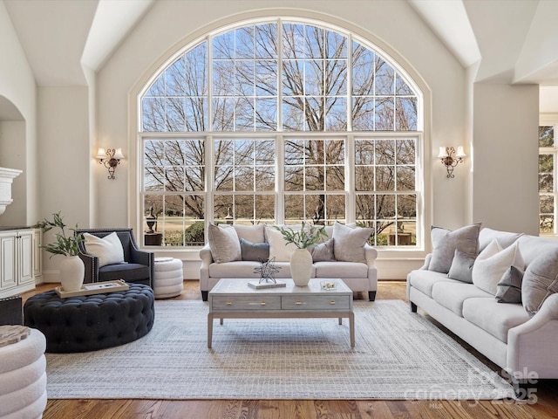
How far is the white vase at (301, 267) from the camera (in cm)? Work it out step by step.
Edge pixels: (301, 248), (302, 287)
True span: about 36.3 cm
Span in pixels = sqrt((302 - 301)^2 + (287 - 248)^2) = 39 px
Focal length: about 420 px
Depth = focal length * true span / span in pixels = 420 * 36.3 / 39 = 390.9 cm
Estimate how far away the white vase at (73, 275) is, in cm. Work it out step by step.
Edge pixels: (72, 255), (72, 291)
True span: about 31.9 cm
Span in pixels = 291 - 255 = 36 px
Depth = focal length * true span / span in pixels = 420 * 31.9 / 36 = 372.2 cm
